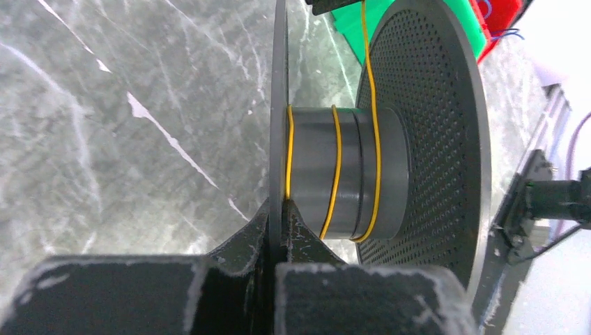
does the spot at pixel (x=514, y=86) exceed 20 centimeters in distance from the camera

Yes.

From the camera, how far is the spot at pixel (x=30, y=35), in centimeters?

20.1 centimeters.

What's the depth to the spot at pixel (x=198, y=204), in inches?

9.7 inches.

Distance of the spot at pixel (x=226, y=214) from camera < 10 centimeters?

No.

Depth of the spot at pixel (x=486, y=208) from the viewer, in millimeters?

102 millimeters.

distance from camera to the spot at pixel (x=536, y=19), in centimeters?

56.7 centimeters.

